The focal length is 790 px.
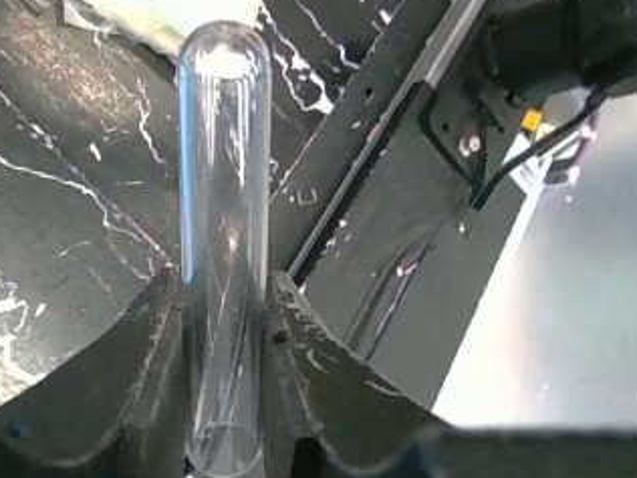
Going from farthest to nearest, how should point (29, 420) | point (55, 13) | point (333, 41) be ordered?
point (333, 41) → point (55, 13) → point (29, 420)

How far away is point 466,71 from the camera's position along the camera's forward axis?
528mm

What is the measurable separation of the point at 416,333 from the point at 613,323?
0.708 feet

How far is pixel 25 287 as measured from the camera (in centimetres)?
33.1

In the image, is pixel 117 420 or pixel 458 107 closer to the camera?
pixel 117 420

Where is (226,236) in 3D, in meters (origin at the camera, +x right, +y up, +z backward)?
(-0.013, 0.000, -0.108)

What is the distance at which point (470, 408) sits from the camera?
1.661 feet

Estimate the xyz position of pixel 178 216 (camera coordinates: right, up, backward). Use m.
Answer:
(-0.070, 0.011, -0.384)

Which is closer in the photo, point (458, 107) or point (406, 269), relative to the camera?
point (406, 269)

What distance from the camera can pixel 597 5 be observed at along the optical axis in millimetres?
459

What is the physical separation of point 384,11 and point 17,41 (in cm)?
24.4

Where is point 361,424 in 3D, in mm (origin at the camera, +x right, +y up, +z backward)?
(4, -18, -80)

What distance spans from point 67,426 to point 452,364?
0.441m

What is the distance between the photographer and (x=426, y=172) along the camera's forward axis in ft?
1.646

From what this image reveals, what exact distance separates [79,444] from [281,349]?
0.132 feet

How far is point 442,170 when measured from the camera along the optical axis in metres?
0.511

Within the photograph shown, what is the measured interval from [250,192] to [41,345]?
0.260 m

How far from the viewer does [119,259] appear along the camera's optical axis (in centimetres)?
36.2

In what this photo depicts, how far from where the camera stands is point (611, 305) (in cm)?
62.2

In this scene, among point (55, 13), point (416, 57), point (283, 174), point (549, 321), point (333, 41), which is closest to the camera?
point (55, 13)

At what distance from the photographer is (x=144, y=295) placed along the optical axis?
12.5cm

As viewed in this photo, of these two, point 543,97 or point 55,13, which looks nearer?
point 55,13

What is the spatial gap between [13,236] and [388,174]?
0.767ft
